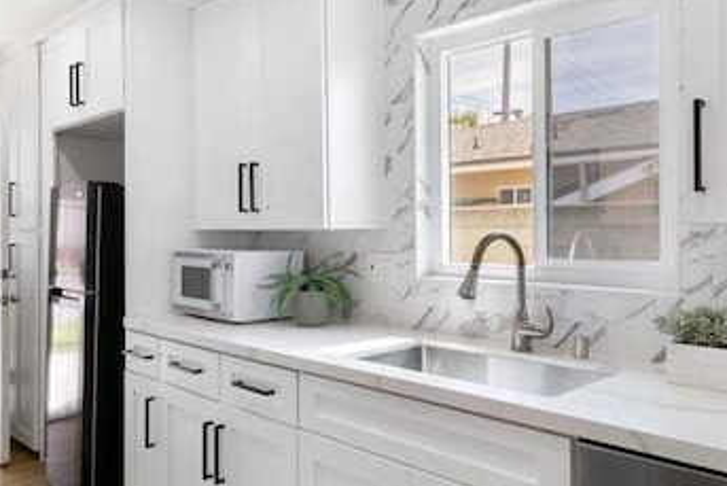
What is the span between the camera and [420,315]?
8.26 ft

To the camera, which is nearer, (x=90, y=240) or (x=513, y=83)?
(x=513, y=83)

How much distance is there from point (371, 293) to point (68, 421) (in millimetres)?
1584

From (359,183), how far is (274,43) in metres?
0.67

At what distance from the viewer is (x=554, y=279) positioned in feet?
7.11

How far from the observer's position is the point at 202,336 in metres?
2.42

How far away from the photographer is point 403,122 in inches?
102

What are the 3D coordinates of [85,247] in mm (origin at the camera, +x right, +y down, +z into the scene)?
(-1224, 19, 2927)

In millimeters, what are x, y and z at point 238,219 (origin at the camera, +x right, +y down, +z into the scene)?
(-541, -101, 2857)

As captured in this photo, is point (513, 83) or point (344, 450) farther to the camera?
point (513, 83)

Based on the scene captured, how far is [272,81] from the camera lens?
266 cm

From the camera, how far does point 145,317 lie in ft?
9.67

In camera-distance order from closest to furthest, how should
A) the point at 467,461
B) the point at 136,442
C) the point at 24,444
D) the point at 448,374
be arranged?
1. the point at 467,461
2. the point at 448,374
3. the point at 136,442
4. the point at 24,444

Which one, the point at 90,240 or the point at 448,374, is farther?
the point at 90,240

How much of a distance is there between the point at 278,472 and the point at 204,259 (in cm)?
106

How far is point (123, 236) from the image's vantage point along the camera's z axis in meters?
2.98

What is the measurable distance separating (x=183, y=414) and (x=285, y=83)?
135 cm

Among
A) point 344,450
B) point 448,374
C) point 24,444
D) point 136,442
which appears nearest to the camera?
point 344,450

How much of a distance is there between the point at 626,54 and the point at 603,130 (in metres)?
0.24

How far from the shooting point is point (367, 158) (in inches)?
103

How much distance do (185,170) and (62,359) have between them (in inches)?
42.1

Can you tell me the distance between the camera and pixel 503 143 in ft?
7.74

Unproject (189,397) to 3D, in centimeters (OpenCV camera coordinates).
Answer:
(-65, 59, 249)
